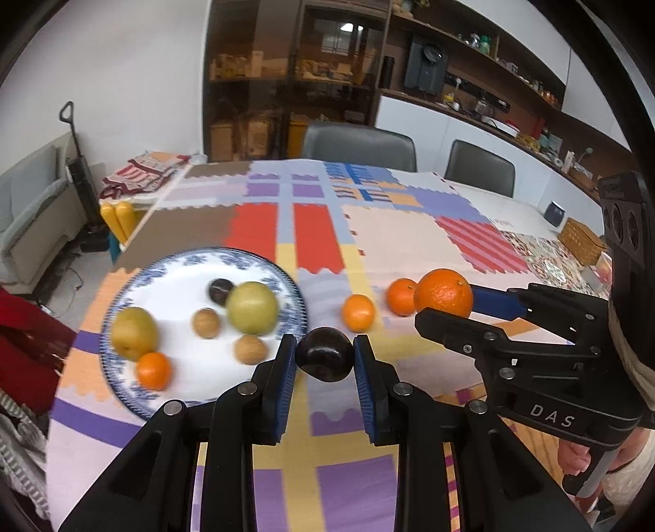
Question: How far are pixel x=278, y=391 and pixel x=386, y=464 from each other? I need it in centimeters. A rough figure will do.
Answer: 15 cm

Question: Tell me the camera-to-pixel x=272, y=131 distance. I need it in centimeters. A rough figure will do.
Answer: 113 cm

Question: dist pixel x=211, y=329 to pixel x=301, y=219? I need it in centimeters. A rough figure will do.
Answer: 24 cm

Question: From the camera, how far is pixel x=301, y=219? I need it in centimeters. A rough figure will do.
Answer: 39 cm

